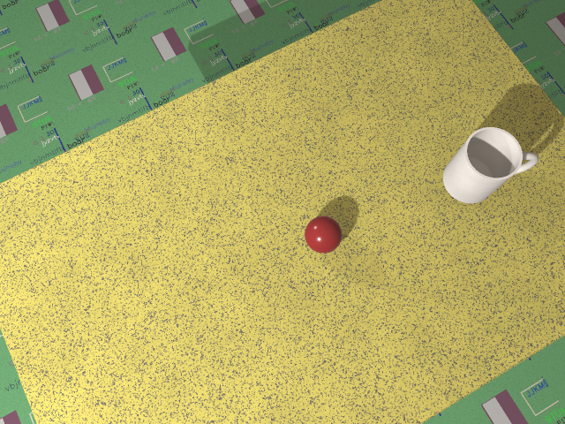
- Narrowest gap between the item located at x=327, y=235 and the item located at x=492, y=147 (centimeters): 16.7 centimeters
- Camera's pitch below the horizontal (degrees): 73 degrees
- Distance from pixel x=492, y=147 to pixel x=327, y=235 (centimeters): 25.7 centimeters
